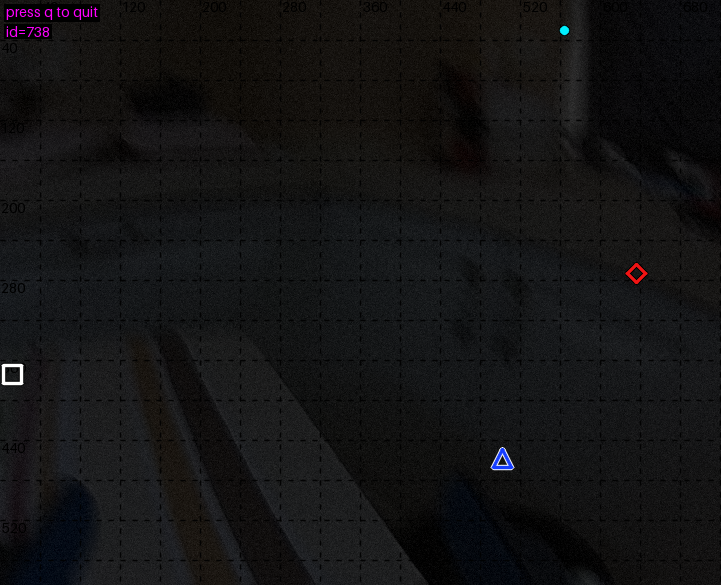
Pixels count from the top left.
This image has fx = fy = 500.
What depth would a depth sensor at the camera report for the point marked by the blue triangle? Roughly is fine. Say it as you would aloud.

seven hundred four millimetres

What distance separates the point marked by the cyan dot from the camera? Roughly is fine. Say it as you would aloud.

one thousand thirty-one millimetres

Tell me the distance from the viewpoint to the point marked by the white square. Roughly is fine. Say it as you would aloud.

four hundred millimetres

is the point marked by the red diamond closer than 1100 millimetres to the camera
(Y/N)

Y

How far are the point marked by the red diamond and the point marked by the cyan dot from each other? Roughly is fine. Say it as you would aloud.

eight hundred forty-six millimetres

